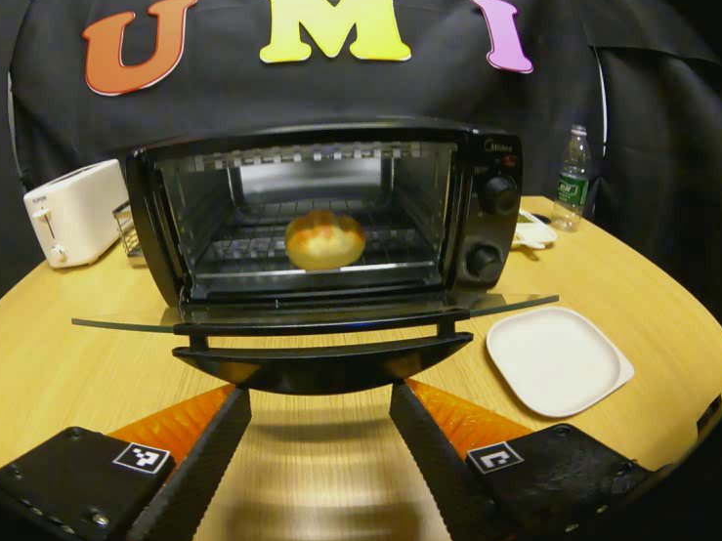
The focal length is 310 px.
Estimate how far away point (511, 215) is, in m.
0.234
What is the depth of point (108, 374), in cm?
22.0
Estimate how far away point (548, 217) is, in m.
0.482
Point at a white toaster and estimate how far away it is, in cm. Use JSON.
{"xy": [70, 205], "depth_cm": 35.0}
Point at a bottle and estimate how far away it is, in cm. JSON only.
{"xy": [574, 174], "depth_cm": 37.4}
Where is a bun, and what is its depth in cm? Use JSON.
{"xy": [322, 234], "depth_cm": 26.5}
